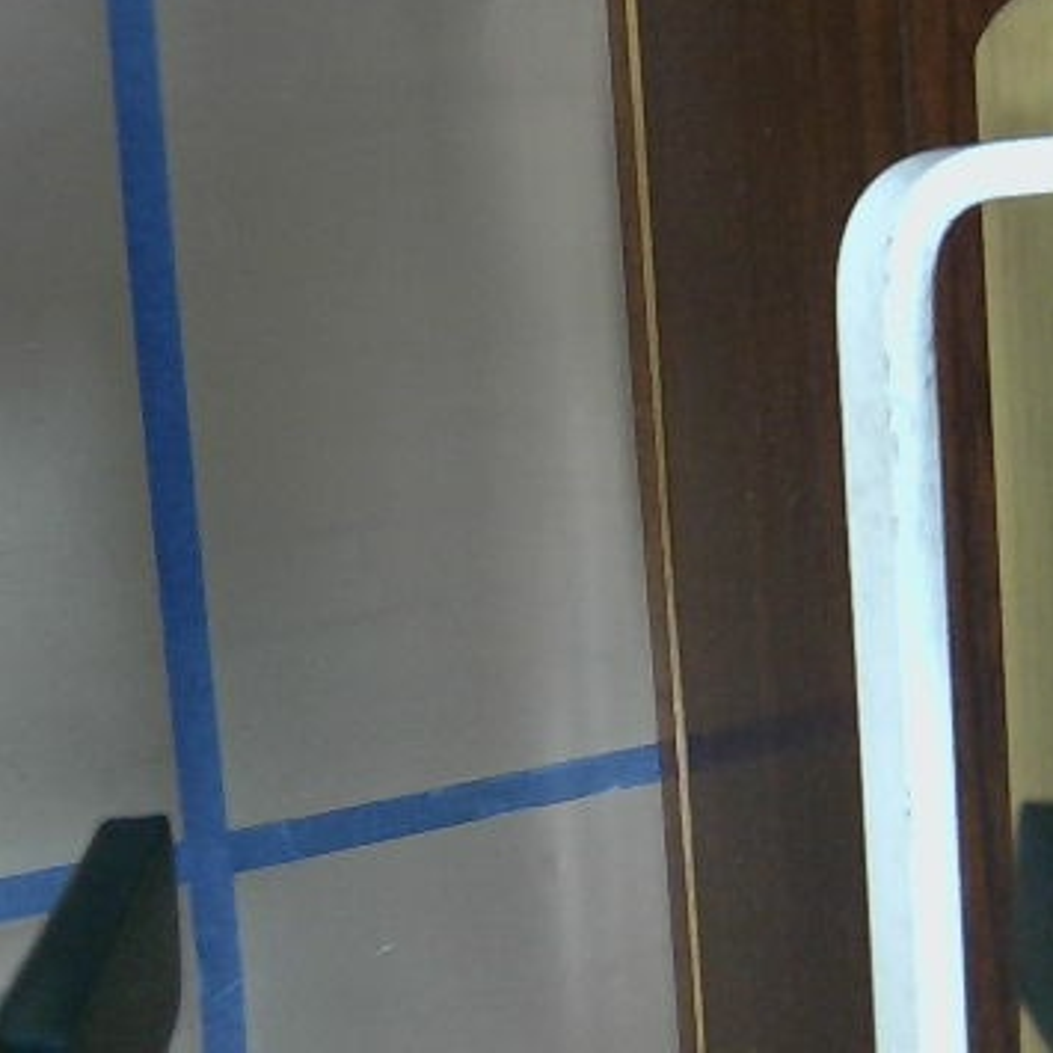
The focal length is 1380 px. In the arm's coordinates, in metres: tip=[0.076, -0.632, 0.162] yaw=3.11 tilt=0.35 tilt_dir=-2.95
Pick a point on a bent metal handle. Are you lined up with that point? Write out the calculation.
Bent metal handle: pixel (918, 200)
Going straight down, the gripper lands at: (298, 576)
Offset right in the picture ≈ 0.052 m
Offset up in the picture ≈ 0.075 m
Picture right, in the arm's axes = (cos(yaw), sin(yaw)) = (cos(3.11), sin(3.11)) = (-1.000, 0.032)
Picture up, in the arm's axes = (-sin(yaw), cos(yaw)) = (-0.032, -1.000)
Move = offset right × picture right + offset up × picture up = 0.052 × (-1.000, 0.032) + 0.075 × (-0.032, -1.000) = (-0.054, -0.073) m
Goal = tip + move = (0.076, -0.632) + (-0.054, -0.073) = (0.022, -0.705) m
Length of the move = √((-0.054)² + (-0.073)²) = 0.091 m
Lined up (within 0.02 m)? 0.091 ≥ 0.02, so no
